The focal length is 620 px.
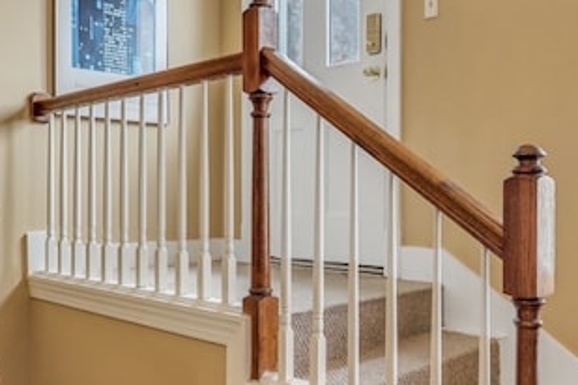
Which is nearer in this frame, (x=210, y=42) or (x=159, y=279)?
(x=159, y=279)

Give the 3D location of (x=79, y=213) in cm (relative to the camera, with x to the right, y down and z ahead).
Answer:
(-82, 9, 261)

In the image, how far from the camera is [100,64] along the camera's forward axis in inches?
117

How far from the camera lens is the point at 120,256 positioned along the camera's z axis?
2277 millimetres

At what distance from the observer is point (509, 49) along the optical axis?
2250mm

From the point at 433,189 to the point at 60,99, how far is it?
1.85 metres

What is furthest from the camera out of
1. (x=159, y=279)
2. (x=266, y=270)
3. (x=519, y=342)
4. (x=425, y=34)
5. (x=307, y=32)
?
(x=307, y=32)

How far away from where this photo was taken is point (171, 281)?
94.2 inches

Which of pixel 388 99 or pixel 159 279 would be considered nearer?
pixel 159 279

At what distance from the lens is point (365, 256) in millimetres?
2724

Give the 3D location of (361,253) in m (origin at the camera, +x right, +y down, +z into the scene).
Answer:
(0.33, 0.27, 2.74)

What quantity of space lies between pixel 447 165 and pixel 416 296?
0.55 metres

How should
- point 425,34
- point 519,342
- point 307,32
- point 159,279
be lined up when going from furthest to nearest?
point 307,32, point 425,34, point 159,279, point 519,342

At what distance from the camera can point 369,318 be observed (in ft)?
6.83

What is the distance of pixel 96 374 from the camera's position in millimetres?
2364

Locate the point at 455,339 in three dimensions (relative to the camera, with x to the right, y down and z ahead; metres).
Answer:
(0.62, 0.54, 2.24)

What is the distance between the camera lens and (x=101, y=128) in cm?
291

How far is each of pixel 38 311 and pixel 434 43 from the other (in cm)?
196

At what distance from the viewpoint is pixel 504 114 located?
7.45 feet

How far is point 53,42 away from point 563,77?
2.12 meters

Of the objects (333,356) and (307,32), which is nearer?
(333,356)

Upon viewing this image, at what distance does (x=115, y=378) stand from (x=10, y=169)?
103cm

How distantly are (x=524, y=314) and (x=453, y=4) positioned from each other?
1623mm
